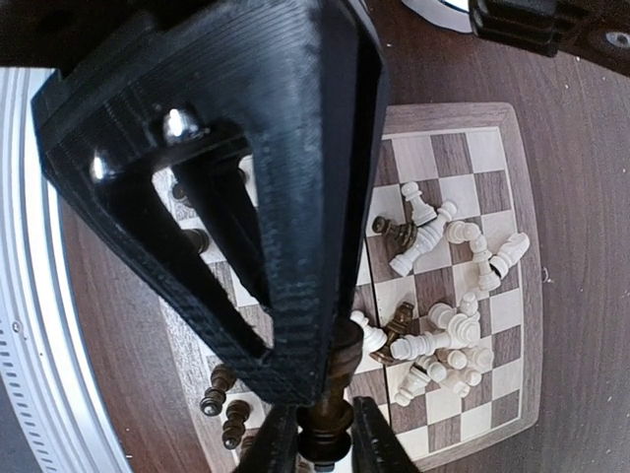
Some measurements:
(1) Give the depth of the board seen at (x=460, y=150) relative to the camera.
A. 8.7 inches
B. 5.4 inches
C. 22.6 inches
D. 14.0 inches
Solution: A
(2) Would the tool's pointing direction hit within 2 inches of the board?
A. No
B. Yes
Solution: A
